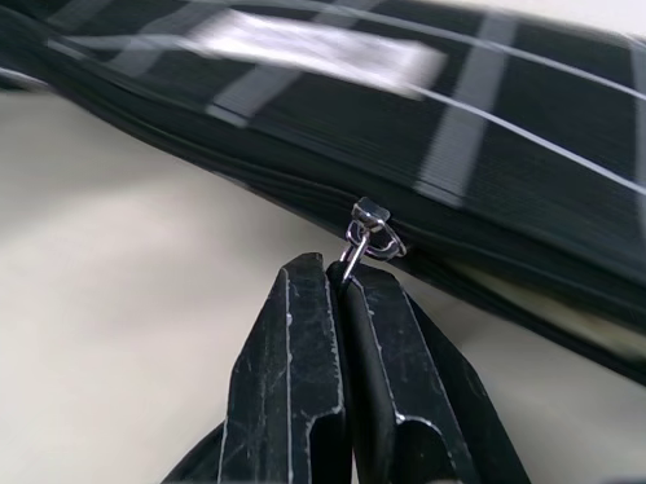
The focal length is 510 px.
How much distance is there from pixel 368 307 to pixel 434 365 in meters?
0.013

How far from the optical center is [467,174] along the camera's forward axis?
0.098 metres

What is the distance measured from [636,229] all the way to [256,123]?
7.3 centimetres

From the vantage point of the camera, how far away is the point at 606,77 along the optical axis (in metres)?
0.132

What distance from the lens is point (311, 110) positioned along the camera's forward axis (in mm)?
111

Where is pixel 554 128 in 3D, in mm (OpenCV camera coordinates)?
(50, -24, 112)

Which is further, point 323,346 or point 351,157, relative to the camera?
point 351,157

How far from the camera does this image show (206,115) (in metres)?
0.108

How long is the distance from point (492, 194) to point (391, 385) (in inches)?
1.84

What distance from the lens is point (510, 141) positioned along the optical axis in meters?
0.107

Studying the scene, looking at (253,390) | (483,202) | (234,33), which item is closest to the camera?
(253,390)

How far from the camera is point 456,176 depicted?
9.7 cm

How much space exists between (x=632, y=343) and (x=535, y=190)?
0.097 ft

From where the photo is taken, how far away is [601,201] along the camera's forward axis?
0.096m

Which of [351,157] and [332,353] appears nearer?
[332,353]

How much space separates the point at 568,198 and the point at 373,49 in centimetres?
6.5

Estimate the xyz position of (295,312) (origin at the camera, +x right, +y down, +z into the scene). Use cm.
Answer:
(-0.4, 1.0, 7.1)

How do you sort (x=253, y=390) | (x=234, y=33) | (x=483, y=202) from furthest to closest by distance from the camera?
(x=234, y=33)
(x=483, y=202)
(x=253, y=390)

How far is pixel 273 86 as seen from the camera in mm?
118

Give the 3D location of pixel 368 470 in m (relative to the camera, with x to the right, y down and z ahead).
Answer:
(0.005, 0.028, 0.063)

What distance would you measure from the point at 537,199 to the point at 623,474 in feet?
0.170

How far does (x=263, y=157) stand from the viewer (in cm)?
10.3

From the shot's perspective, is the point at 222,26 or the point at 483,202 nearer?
the point at 483,202
